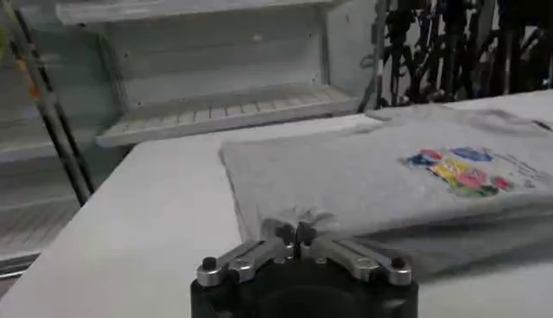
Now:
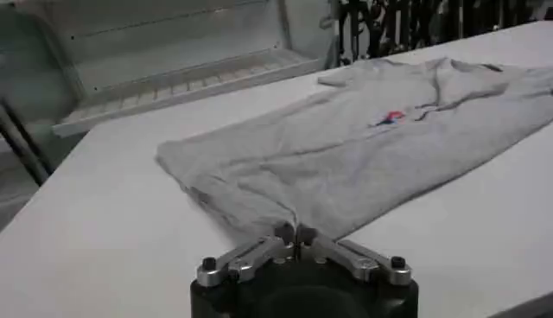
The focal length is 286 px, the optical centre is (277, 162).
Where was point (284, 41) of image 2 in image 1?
[323, 75]
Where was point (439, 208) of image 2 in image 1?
[511, 295]
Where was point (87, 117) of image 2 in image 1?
[129, 131]
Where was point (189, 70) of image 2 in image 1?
[228, 94]
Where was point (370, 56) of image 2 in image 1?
[409, 99]
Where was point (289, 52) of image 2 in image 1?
[326, 87]
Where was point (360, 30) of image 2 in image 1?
[402, 73]
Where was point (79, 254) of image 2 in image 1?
[116, 286]
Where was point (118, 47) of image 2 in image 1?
[166, 67]
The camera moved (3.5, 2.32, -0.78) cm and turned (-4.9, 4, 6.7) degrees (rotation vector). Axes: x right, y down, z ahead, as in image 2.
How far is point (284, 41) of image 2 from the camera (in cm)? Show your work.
In image 1: (323, 75)
Lens distortion: small
Without the rotation = (323, 75) rotated by (4.9, -4, -6.7) degrees = (292, 45)
Disparity in x = 292 - 284 = 8 px, too small to triangulate
Depth by eye: about 132.8 cm
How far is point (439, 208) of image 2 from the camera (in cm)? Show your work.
In image 1: (511, 295)
Lens distortion: small
Without the rotation = (511, 295) rotated by (4.9, -4, -6.7) degrees = (484, 236)
Disparity in x = 484 - 439 = 45 px
Pixels from centre = 484 - 277 = 207 px
Depth = (focal length * move right - pixels from centre * move ahead) / disparity = (286 * 3.5 - 207 * (-0.78)) / 45 = (1001 - (-161.46)) / 45 = 1162.46 / 45 = 25.8 cm
